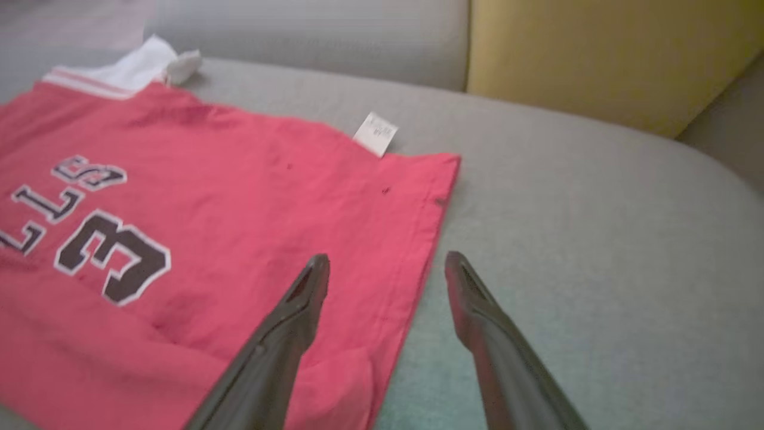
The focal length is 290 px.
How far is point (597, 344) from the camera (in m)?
0.161
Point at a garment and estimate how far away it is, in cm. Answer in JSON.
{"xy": [176, 196], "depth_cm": 19.6}
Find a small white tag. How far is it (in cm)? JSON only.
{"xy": [375, 133], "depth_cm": 23.3}
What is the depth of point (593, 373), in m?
0.153
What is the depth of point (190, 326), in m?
0.150
